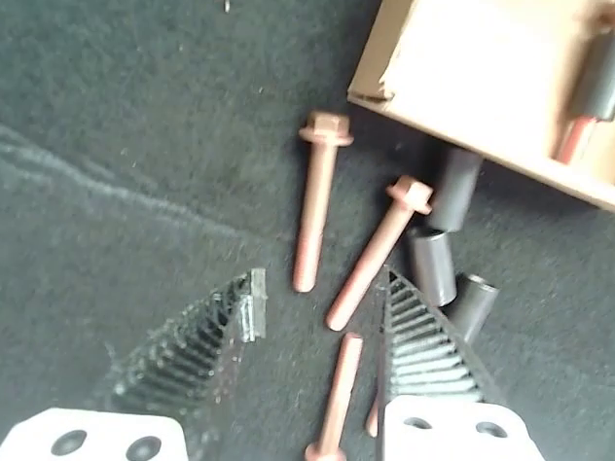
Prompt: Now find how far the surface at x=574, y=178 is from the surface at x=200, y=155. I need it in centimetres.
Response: Around 12.5 cm, point to point.

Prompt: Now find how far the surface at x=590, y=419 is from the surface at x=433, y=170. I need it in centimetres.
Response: Around 17.6 cm, point to point.

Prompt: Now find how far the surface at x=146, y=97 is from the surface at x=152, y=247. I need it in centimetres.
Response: Around 5.3 cm, point to point.

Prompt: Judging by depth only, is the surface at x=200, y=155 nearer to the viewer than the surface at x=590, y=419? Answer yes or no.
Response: Yes

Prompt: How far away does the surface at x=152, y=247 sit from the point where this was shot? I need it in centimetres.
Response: Approximately 16.0 cm.

